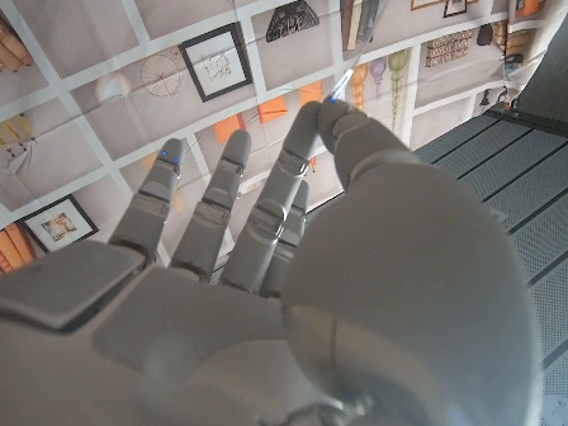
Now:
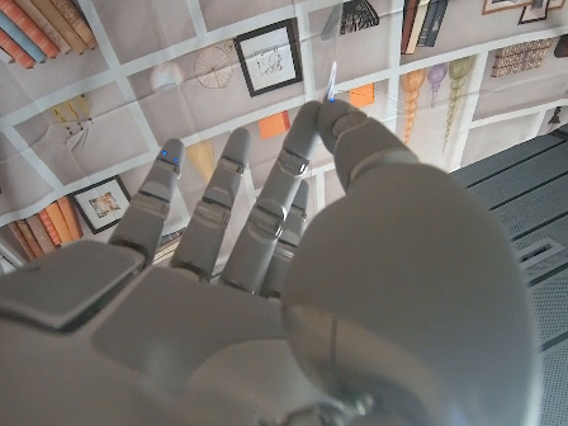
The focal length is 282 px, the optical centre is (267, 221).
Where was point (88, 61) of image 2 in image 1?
[24, 78]
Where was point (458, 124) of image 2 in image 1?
[402, 113]
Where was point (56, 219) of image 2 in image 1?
[6, 249]
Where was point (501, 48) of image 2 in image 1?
[431, 40]
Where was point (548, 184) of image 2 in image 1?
[489, 160]
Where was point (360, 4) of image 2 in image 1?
[299, 6]
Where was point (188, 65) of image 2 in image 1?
[134, 74]
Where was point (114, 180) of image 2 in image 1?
[68, 200]
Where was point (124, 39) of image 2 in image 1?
[62, 53]
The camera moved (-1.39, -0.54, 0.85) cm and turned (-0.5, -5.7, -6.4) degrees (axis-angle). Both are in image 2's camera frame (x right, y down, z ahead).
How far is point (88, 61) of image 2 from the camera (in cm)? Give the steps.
In image 1: (24, 78)
Lens distortion: small, but non-square pixels can throw off triangulation
Depth by eye ≈ 45.2 cm
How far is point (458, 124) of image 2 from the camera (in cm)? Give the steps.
In image 1: (402, 113)
Lens distortion: small, but non-square pixels can throw off triangulation
Depth by eye ≈ 69.9 cm
